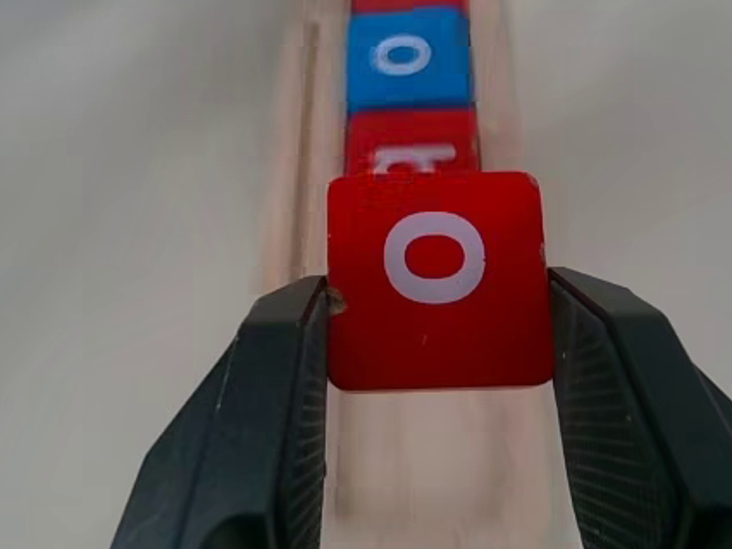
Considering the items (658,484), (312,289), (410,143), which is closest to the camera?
(658,484)

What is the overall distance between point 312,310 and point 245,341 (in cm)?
1.3

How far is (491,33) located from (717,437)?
16.0 cm

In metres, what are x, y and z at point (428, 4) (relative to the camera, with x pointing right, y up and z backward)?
(0.017, 0.076, -0.187)

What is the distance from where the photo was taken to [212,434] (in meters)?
0.07

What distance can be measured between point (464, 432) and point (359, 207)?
0.07 metres

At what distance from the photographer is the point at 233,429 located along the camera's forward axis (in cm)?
6.6

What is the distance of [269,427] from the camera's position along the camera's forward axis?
0.07 metres

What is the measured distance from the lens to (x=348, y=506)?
0.15 meters

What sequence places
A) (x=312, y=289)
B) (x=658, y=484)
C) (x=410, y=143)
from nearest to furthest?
1. (x=658, y=484)
2. (x=312, y=289)
3. (x=410, y=143)

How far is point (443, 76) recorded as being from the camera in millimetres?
174

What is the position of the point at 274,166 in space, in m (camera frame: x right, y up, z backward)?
(-0.025, 0.030, -0.188)

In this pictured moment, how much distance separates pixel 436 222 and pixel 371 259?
11 millimetres

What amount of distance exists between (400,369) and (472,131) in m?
0.09

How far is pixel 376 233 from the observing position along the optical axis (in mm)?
100

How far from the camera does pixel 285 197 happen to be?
182mm

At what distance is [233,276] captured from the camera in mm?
175

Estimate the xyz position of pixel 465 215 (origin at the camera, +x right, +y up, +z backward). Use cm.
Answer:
(1.5, 0.9, -9.9)

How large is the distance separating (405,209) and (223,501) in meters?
0.05

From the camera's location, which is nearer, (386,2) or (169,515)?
(169,515)

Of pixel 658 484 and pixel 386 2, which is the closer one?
pixel 658 484

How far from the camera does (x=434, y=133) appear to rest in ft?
0.55
